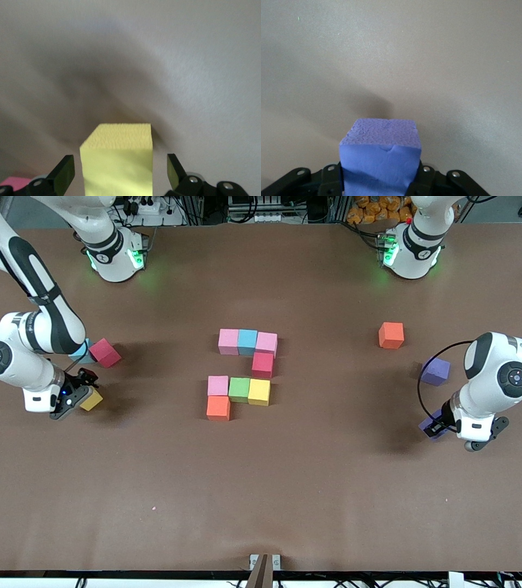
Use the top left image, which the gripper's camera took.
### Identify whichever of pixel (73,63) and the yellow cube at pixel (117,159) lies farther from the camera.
pixel (73,63)

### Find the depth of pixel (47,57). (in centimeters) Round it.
17 centimeters

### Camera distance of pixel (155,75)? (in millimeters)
165 millimeters

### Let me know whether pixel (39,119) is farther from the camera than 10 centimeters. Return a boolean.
true

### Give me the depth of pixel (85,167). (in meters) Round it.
0.12 meters

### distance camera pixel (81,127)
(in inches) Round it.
7 inches

